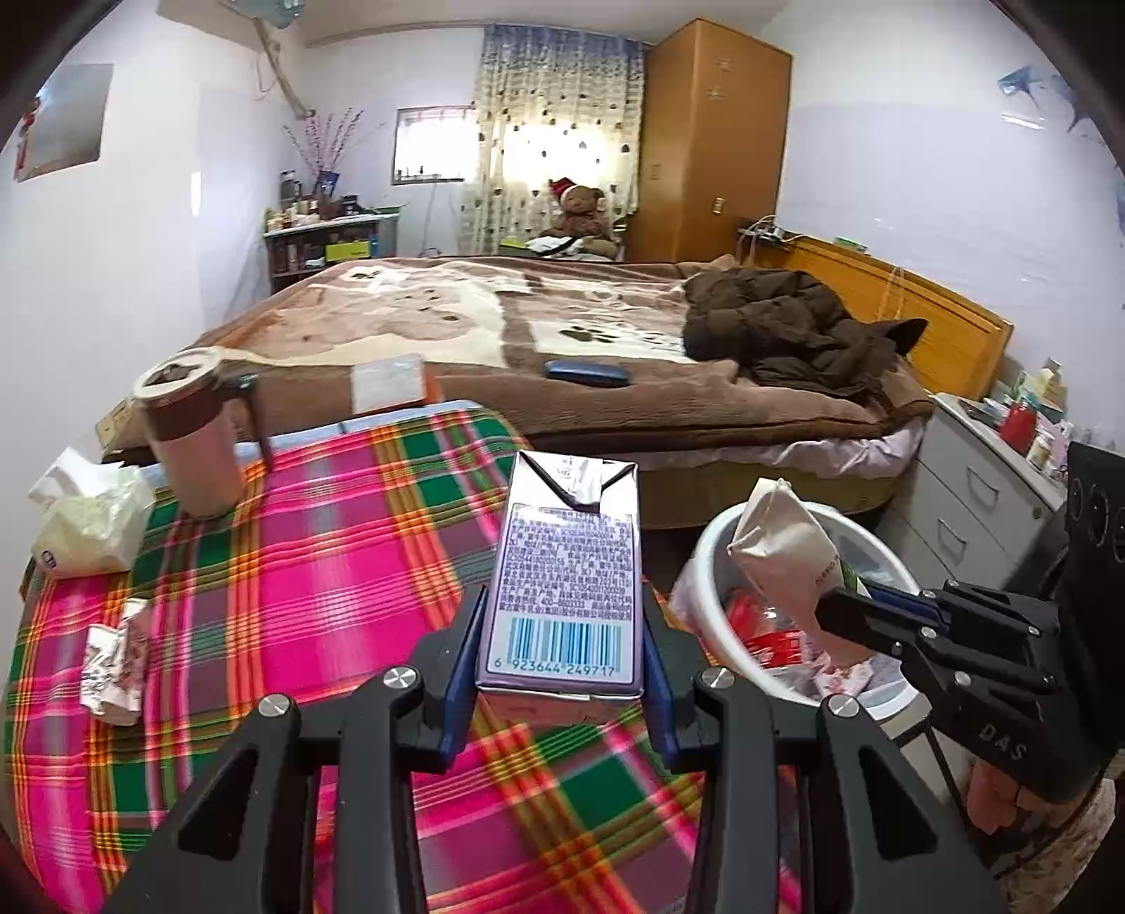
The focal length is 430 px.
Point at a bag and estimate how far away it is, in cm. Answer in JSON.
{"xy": [781, 545], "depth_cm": 15.9}
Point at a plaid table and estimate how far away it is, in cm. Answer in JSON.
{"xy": [317, 563], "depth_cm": 28.2}
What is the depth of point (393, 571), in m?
0.287
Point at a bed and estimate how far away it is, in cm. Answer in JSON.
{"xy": [563, 352], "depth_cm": 83.5}
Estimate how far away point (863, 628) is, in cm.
12.6
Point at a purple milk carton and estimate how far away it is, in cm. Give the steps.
Pixel: (568, 577)
Opposite edges: (494, 568), (641, 583)
Apparent size = √((641 - 494)² + (583 - 568)²) = 148 px
Real size ≈ 3.6 cm
Distance from the camera = focal length · real size / apparent size = 430 · 3.6 / 148 = 10.5 cm
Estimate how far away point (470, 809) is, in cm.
16.9
